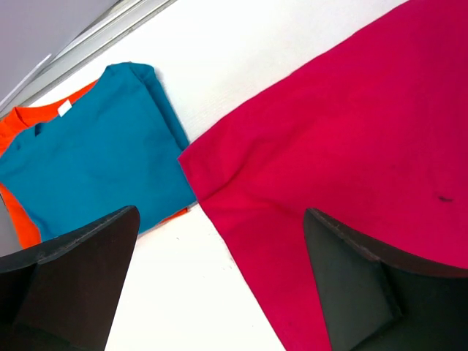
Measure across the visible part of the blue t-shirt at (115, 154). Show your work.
True size ≈ 24.6 cm
Opposite edges: (25, 208), (177, 118)
Apparent size = √((177 - 25)² + (208 - 118)²) = 177 px
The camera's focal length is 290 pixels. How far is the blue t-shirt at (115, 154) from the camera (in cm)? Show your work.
Distance from the camera = focal length · true size / apparent size = 290 · 24.6 / 177 = 40.3 cm
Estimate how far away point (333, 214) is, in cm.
36.3
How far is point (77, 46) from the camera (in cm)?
44.0
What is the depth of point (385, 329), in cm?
7.2
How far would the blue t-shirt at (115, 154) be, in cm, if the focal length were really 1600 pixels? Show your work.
Distance from the camera = focal length · true size / apparent size = 1600 · 24.6 / 177 = 222.4 cm
